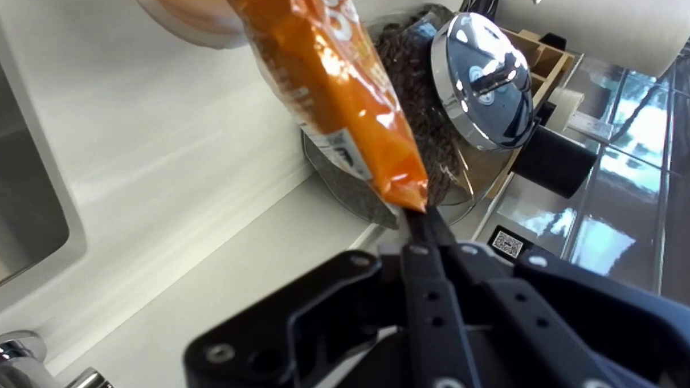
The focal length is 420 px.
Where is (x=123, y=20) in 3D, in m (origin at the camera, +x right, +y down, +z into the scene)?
(-0.117, -0.092, 0.221)

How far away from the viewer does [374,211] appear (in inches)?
17.60

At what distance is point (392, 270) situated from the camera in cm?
12.5

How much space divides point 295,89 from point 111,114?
16.4cm

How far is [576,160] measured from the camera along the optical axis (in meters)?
0.502

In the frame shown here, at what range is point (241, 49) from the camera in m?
0.310

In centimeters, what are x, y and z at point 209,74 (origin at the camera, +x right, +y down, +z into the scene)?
(-9.5, -8.4, 29.5)

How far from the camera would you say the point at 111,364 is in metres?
0.334

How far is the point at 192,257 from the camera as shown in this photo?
0.395 meters

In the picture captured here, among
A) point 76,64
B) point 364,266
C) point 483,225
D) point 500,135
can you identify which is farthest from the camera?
point 483,225

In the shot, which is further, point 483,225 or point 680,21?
point 680,21

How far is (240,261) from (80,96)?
23.7 centimetres

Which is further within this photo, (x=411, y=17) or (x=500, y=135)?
(x=411, y=17)

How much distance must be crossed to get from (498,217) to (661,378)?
1.596 feet

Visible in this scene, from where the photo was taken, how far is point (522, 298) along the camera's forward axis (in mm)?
97

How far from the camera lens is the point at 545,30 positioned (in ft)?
2.304

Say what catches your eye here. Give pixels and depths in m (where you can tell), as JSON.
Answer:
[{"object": "white bowl", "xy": [219, 40]}, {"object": "packet", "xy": [339, 96], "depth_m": 0.132}]

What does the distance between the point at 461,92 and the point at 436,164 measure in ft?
0.275
